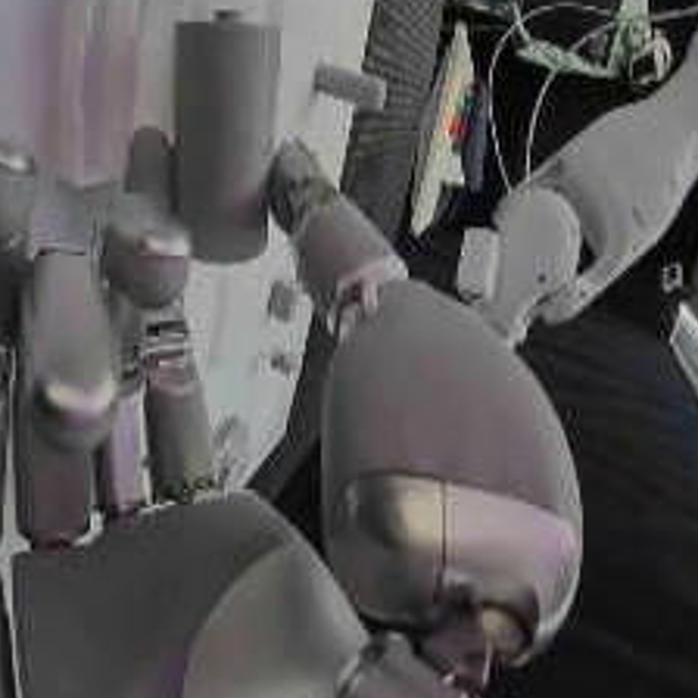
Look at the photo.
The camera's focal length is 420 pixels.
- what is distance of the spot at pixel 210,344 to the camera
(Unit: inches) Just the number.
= 8.9
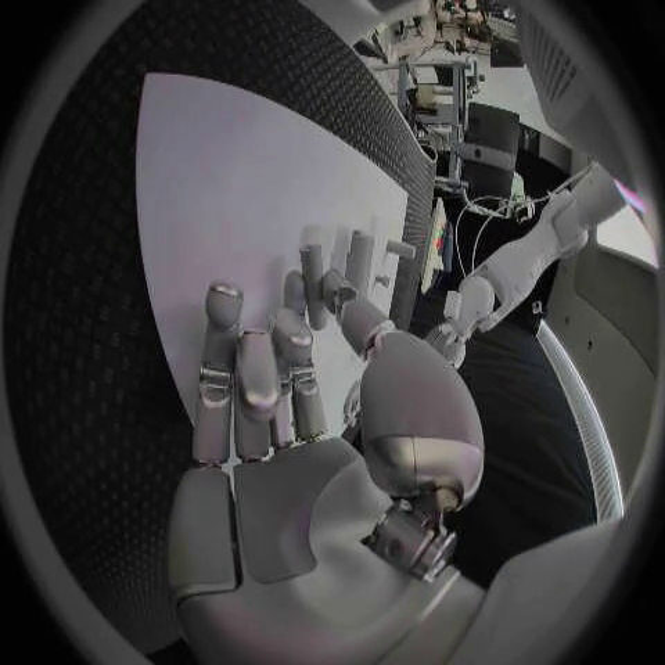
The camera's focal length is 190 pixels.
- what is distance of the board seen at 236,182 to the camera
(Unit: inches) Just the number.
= 3.3
